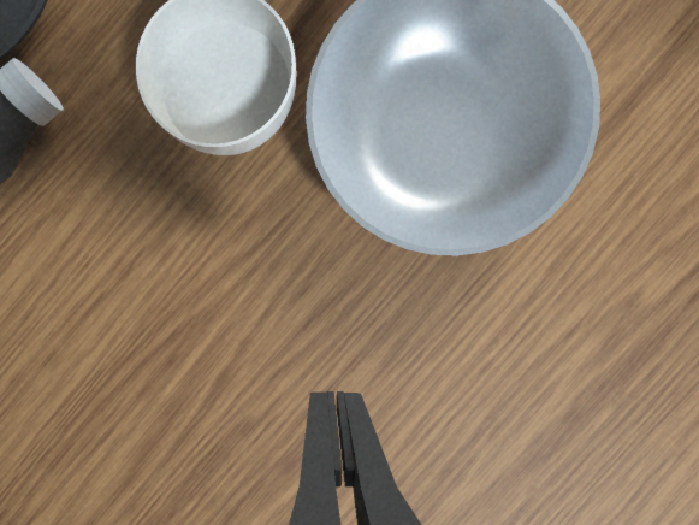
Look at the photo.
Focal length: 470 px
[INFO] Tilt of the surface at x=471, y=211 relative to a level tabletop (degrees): 38 degrees
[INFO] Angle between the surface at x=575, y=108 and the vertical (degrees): 32 degrees
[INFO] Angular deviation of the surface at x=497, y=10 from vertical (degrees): 36 degrees
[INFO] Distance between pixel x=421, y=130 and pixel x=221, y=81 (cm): 11 centimetres
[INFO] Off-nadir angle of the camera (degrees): 4 degrees
